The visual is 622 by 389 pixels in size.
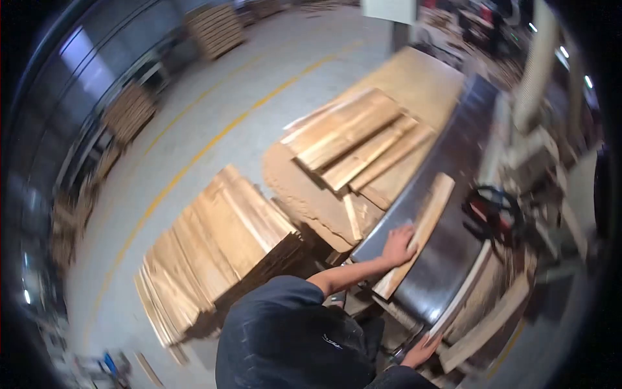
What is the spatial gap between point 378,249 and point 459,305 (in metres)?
0.392

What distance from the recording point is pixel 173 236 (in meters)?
0.907

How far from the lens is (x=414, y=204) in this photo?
666 millimetres

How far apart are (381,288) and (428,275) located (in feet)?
0.599

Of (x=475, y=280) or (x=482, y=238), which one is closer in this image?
(x=475, y=280)

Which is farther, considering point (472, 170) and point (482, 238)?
point (472, 170)

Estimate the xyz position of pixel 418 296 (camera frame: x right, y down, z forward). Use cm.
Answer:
(38.4, 34.7, 54.1)

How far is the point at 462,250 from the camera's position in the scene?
1.840 ft

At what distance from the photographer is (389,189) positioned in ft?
2.408

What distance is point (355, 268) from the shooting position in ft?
1.623

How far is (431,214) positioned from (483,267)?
1.051 ft

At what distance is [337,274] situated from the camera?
0.459 meters

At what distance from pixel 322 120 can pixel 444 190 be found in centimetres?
58.2

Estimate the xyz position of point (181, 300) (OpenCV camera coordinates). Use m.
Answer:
(-0.580, 0.488, 0.692)

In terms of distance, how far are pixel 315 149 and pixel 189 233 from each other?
2.513 ft

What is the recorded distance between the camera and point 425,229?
60.2 centimetres

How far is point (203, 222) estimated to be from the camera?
914 mm

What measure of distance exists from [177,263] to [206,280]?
205 mm

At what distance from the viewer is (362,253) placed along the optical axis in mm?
642

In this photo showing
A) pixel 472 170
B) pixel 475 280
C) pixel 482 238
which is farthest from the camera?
pixel 472 170

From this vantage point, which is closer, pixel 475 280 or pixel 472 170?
pixel 475 280

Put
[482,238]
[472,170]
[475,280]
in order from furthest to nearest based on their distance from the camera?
[472,170], [482,238], [475,280]

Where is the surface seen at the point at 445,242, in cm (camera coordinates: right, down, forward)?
(50.4, 17.0, 58.2)
